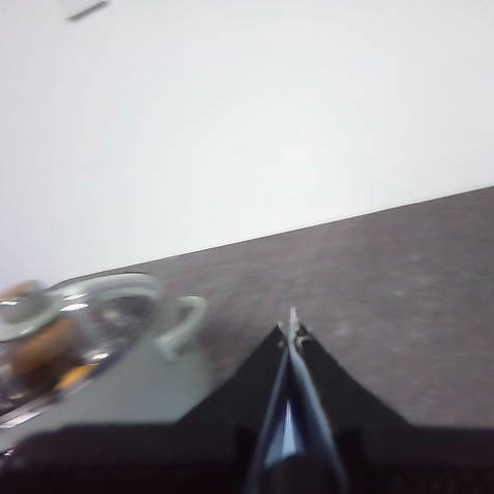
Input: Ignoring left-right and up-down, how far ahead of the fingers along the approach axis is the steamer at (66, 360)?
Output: 29 centimetres.
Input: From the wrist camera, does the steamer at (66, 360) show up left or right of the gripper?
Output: Left.
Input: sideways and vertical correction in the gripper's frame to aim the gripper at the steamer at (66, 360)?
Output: Left by 23 centimetres; down by 21 centimetres.
